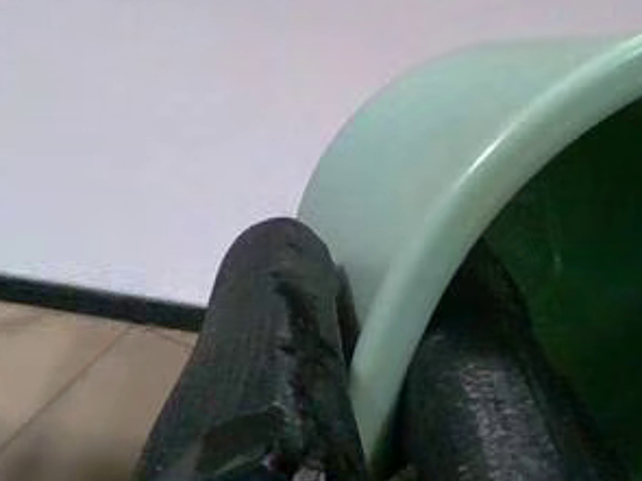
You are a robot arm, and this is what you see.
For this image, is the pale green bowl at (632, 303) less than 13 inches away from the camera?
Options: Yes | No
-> Yes
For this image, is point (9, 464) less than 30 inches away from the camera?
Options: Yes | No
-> No
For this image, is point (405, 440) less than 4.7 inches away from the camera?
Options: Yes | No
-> Yes
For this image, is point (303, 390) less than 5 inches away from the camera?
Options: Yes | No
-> Yes
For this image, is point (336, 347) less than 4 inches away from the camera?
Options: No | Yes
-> Yes
